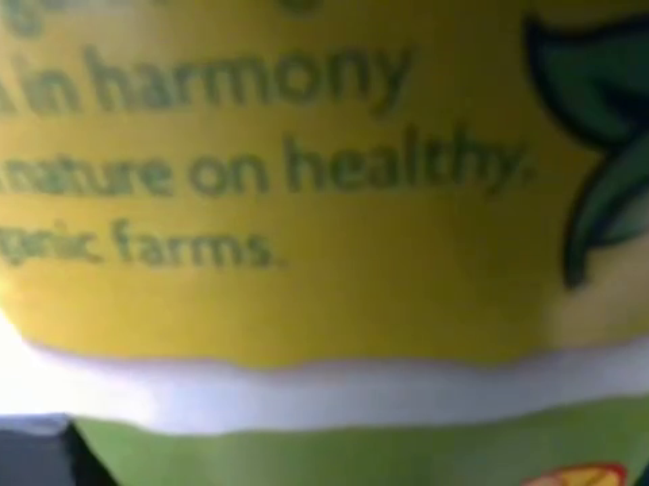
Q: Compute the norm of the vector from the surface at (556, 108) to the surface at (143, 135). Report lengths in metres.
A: 0.043 m
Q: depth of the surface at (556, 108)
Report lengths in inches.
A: 1.8 in
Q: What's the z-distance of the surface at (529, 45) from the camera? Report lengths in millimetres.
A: 42 mm
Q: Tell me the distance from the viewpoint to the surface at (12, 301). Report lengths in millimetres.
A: 56 mm
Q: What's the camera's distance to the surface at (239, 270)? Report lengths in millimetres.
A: 50 mm
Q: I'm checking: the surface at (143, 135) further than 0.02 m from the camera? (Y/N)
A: Y
